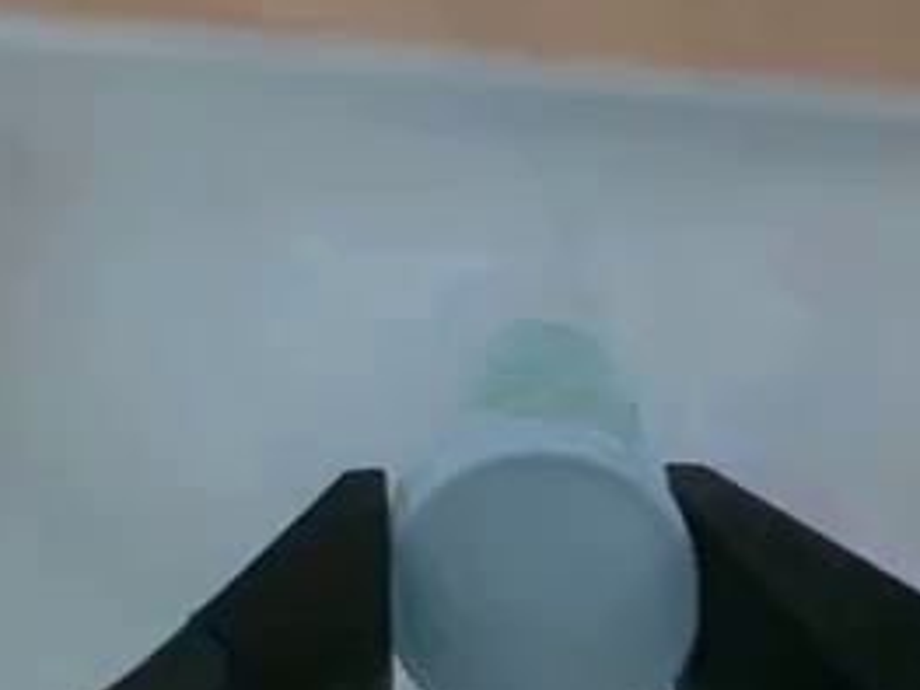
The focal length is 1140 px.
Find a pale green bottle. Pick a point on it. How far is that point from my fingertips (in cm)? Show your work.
Where the fingertips would meet: at (534, 527), depth ≈ 10.9 cm
Pale green bottle: at (533, 555), depth ≈ 9.1 cm
Forward = object depth - fingertip depth = 9.1 - 10.9 = -1.8 cm
Right of the fingertips ≈ -0.2 cm
Down from the fingertips ≈ -0.1 cm
Total distance = sqrt(forward^2 + right^2 + down^2) = sqrt((-1.8)^2 + (-0.2)^2 + (-0.1)^2) = 1.8 cm
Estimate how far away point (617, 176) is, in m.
0.19
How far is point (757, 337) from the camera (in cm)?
18.7
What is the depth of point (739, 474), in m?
0.19
